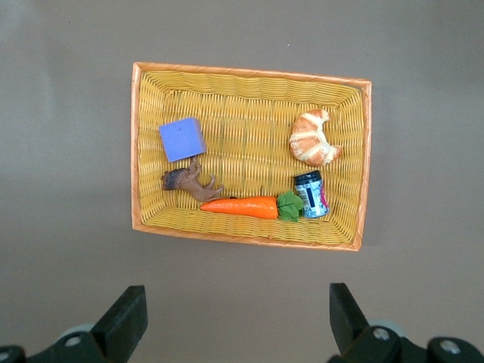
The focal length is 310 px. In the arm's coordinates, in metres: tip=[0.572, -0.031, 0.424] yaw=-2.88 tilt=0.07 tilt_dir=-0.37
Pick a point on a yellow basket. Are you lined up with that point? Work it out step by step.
Yellow basket: at (246, 109)
Going straight down, the gripper lands at: (265, 190)
Gap right in the image ~ -0.033 m
Gap up in the image ~ 0.149 m
Image right, in the arm's axes = (cos(yaw), sin(yaw)) = (cos(-2.88), sin(-2.88)) = (-0.966, -0.259)
Image up, in the arm's axes = (-sin(yaw), cos(yaw)) = (0.259, -0.966)
Move = gap right * image right + gap up * image up = -0.033 * (-0.966, -0.259) + 0.149 * (0.259, -0.966) = (0.070, -0.135) m
Target = tip + move = (0.572, -0.031) + (0.070, -0.135) = (0.642, -0.166) m
Distance to move = sqrt(0.070**2 + (-0.135)**2) = 0.152 m
Lined up (within 0.02 m)? 0.152 >= 0.02, so no
